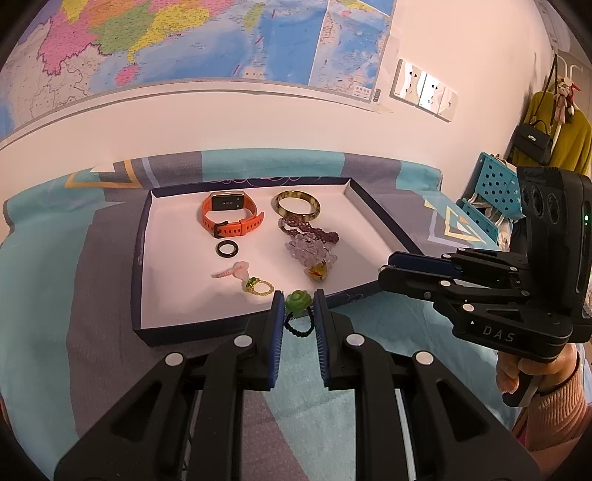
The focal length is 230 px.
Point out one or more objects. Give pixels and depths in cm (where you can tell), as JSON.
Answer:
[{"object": "dark purple beaded bracelet", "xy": [306, 227]}, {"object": "orange watch", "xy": [229, 215]}, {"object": "tray", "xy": [143, 237], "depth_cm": 18.9}, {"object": "wall map", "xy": [185, 37]}, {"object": "amber bangle", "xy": [296, 205]}, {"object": "amber stone", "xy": [318, 271], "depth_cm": 22.2}]

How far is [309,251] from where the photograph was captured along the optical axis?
9.44 inches

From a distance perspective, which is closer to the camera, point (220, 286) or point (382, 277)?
point (382, 277)

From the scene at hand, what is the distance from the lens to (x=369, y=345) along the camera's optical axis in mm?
75

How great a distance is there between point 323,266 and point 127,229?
0.23 metres

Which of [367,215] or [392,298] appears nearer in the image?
[392,298]

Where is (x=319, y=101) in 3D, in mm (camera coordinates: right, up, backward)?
(37, 230, -329)

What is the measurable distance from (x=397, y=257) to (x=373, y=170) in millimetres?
336

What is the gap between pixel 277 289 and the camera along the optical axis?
0.21 m

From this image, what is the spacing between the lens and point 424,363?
61mm

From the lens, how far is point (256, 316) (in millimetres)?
99

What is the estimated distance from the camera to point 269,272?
0.22 meters

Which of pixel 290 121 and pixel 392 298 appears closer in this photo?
pixel 392 298

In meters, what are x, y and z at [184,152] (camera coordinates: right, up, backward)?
(-0.172, 0.132, -0.296)

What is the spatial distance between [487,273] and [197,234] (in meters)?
0.28

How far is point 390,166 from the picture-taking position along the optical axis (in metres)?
0.46

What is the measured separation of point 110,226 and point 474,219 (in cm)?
106.3

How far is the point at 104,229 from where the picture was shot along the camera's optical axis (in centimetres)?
20.5
